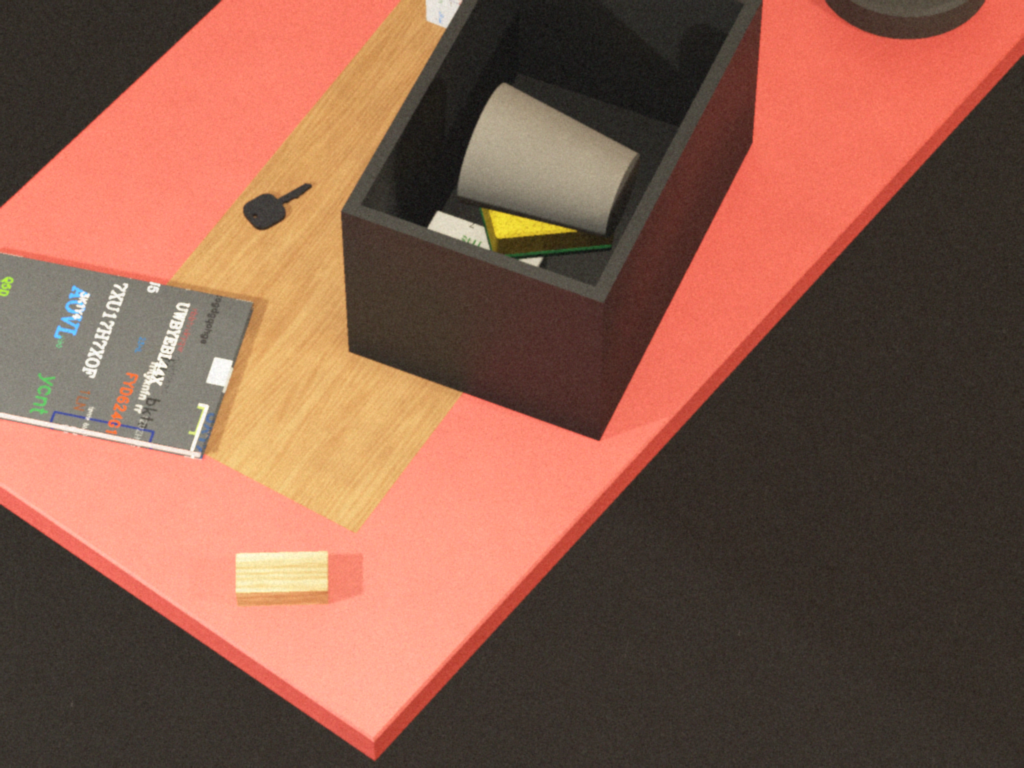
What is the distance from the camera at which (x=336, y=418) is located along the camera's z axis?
3.07m

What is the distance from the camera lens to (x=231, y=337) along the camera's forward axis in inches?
122.10

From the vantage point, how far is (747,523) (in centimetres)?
381.5

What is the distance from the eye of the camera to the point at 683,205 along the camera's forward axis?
10.037ft

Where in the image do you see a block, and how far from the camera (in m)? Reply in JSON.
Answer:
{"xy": [282, 579], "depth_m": 2.970}

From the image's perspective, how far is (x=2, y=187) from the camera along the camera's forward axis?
403.7 cm

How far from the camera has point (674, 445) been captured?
3.86 m

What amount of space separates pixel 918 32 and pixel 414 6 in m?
0.39

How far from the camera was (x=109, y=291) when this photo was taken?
312.6cm

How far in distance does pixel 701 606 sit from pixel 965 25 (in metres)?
0.70

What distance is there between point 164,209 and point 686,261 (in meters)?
0.40

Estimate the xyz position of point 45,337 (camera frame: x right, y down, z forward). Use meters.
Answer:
(-0.342, -0.034, 3.102)

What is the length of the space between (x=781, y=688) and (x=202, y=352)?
82.8cm

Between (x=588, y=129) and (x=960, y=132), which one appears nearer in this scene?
(x=588, y=129)

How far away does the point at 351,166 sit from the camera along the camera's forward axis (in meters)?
3.21

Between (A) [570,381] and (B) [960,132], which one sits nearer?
(A) [570,381]

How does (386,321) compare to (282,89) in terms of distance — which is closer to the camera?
(386,321)

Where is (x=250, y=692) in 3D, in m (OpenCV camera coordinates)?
(-0.230, 0.271, 3.714)
